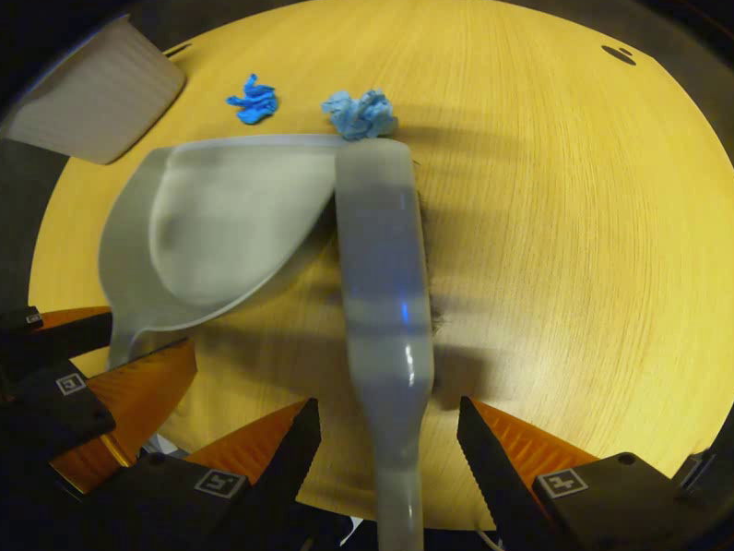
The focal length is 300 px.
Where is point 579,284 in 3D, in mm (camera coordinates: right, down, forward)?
(123, 3, 140)

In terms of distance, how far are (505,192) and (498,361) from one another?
0.364 feet

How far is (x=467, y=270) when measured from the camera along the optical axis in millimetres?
154

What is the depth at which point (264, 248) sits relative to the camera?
0.592ft

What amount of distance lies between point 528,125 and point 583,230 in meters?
0.09

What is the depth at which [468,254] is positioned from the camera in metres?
0.15

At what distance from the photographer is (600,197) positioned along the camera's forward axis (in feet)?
0.47

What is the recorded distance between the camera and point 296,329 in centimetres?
16.9

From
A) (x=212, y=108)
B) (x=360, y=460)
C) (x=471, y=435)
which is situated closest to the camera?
(x=471, y=435)

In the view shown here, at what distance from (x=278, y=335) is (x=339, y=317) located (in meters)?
0.04

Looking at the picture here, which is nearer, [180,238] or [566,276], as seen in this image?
[566,276]

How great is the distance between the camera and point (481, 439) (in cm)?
9.7

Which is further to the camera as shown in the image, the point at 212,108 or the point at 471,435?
the point at 212,108

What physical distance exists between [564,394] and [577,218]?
12.1cm

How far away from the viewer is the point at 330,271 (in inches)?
6.71

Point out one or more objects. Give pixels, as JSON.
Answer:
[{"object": "long grey broom", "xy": [383, 262]}]

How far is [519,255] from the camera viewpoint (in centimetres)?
15.0

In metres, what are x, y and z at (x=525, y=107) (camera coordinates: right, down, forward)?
(0.113, -0.144, 0.161)
